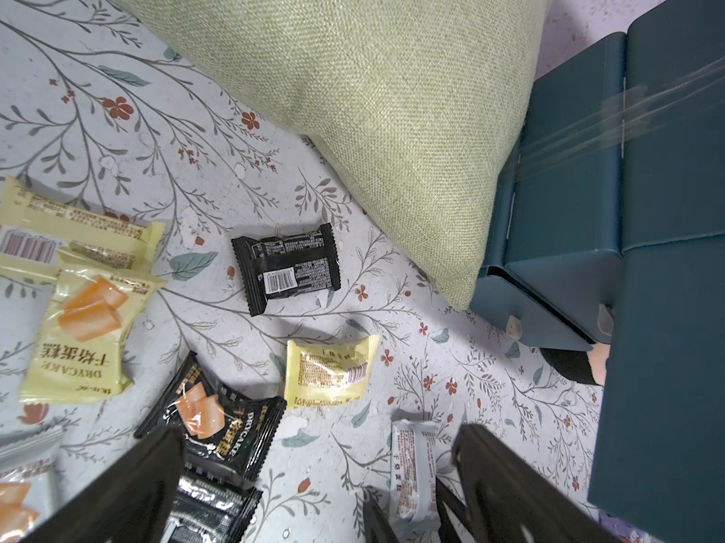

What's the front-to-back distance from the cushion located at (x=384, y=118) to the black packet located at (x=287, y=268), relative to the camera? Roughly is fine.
Behind the cushion located at (x=384, y=118), at a greater camera distance, sits the black packet located at (x=287, y=268), by 5 cm.
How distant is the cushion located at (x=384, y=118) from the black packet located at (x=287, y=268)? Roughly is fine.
The distance from the black packet located at (x=287, y=268) to the cushion located at (x=384, y=118) is 12 cm.
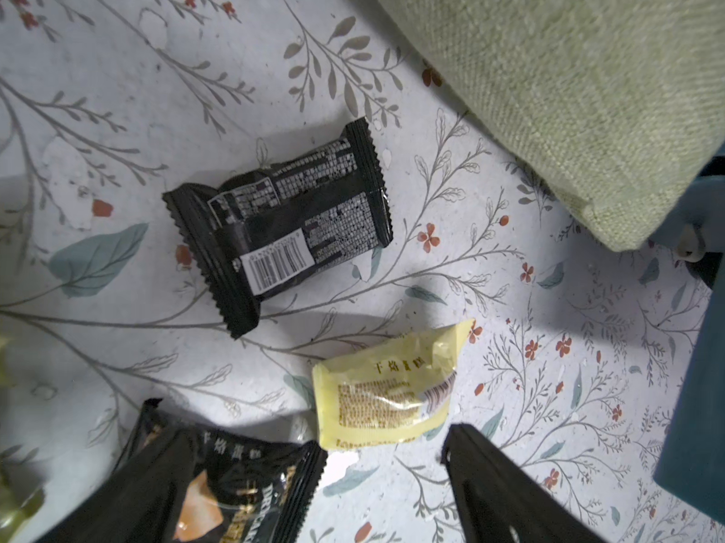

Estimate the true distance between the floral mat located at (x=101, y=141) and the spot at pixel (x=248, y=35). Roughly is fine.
The distance from the floral mat located at (x=101, y=141) to the spot at pixel (x=248, y=35) is 6 cm.
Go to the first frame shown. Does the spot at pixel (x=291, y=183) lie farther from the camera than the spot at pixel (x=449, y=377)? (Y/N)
N
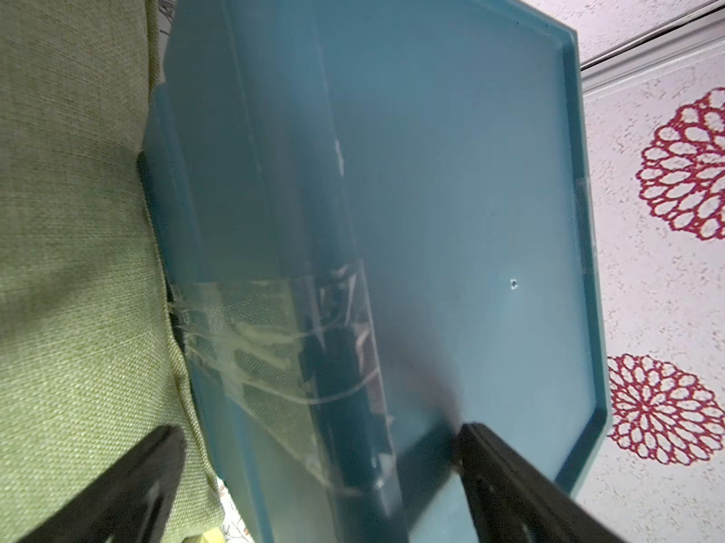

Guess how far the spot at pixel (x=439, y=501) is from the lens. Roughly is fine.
The range from the camera to the spot at pixel (x=439, y=501) is 9 cm.
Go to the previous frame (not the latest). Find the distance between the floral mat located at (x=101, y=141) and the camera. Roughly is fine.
The camera is separated from the floral mat located at (x=101, y=141) by 9 cm.
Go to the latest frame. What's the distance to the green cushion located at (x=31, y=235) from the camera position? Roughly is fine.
Seen from the camera, the green cushion located at (x=31, y=235) lies at a depth of 10 cm.
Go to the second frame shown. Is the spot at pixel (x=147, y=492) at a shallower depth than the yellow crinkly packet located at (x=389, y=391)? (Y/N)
Y
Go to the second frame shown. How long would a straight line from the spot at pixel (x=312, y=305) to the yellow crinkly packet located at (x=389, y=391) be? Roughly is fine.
The actual distance between the spot at pixel (x=312, y=305) and the yellow crinkly packet located at (x=389, y=391) is close to 5 cm.
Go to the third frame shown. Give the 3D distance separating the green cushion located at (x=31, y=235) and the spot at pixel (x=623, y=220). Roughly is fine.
The 3D distance between the green cushion located at (x=31, y=235) and the spot at pixel (x=623, y=220) comes to 76 cm.
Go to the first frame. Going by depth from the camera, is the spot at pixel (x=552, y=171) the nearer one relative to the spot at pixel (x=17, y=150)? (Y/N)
N
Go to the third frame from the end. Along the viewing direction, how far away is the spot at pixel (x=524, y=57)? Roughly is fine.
The z-distance from the camera to the spot at pixel (x=524, y=57) is 24 cm.
